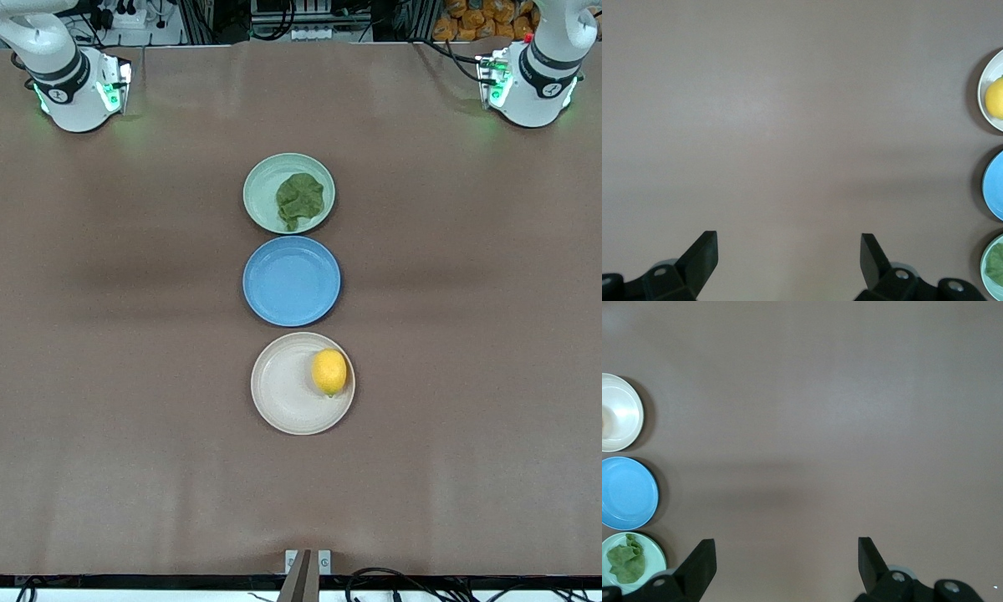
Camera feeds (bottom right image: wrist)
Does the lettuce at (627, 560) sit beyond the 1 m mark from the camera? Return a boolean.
false

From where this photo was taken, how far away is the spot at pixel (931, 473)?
0.554 m

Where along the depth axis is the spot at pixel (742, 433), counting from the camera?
0.569 m

